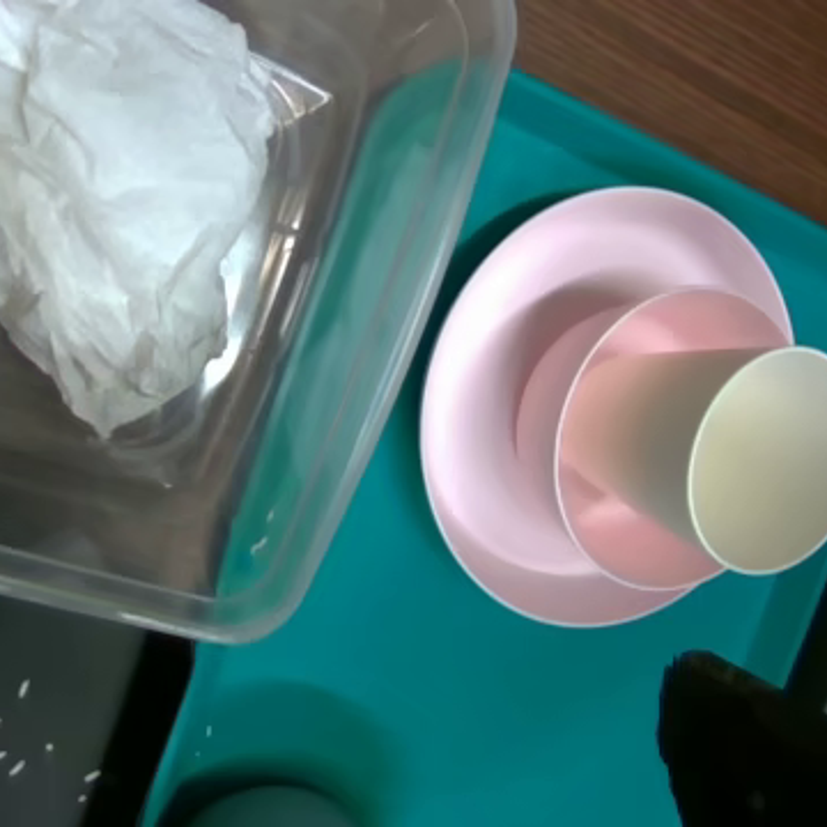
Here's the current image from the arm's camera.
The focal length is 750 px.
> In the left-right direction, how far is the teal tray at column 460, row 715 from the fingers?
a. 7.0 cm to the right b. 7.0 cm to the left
a
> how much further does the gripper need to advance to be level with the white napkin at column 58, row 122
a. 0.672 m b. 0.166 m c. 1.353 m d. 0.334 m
b
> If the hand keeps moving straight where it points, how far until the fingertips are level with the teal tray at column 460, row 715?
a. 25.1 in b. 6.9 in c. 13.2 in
b
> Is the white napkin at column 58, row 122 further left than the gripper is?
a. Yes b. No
a
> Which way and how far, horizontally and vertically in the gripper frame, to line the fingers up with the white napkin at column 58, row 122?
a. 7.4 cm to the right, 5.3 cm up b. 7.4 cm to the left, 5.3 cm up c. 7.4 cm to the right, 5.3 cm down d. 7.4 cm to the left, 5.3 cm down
b
